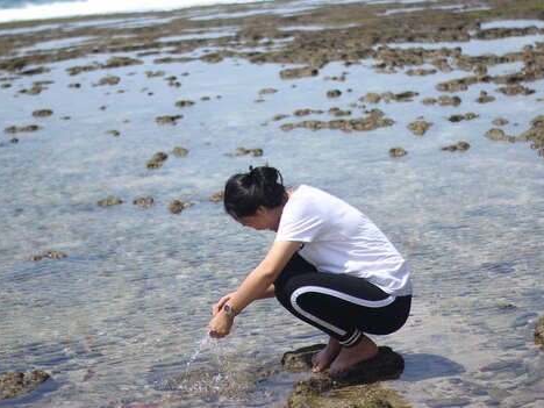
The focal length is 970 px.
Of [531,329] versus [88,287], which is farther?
[88,287]

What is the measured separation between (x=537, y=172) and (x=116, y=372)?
585cm

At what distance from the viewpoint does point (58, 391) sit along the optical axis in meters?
5.78

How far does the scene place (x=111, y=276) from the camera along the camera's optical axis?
810 centimetres

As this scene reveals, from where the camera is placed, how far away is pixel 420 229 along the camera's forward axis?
28.3ft

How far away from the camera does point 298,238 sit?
5056 mm

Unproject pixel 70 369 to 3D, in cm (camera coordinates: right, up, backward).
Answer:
(-128, -105, -612)

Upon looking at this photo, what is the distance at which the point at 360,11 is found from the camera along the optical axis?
32956 millimetres

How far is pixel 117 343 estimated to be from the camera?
653 cm

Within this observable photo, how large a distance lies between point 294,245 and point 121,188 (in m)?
6.57

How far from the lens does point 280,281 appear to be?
17.5 ft

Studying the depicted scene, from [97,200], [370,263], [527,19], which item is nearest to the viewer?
[370,263]

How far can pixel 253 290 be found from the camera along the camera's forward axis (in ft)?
16.8

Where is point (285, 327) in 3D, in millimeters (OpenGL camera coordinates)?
(90, -828, -6497)

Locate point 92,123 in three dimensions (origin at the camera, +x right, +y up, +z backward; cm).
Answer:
(-300, 134, -1614)

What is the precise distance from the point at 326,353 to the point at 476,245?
2.81 metres

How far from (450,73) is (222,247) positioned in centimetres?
995

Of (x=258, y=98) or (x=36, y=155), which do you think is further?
(x=258, y=98)

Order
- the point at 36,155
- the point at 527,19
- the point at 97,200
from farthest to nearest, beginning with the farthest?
the point at 527,19 → the point at 36,155 → the point at 97,200

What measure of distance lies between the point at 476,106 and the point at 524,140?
254 centimetres

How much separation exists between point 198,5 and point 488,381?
43.0 metres

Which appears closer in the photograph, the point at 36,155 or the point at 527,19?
the point at 36,155

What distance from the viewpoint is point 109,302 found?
7.40 m
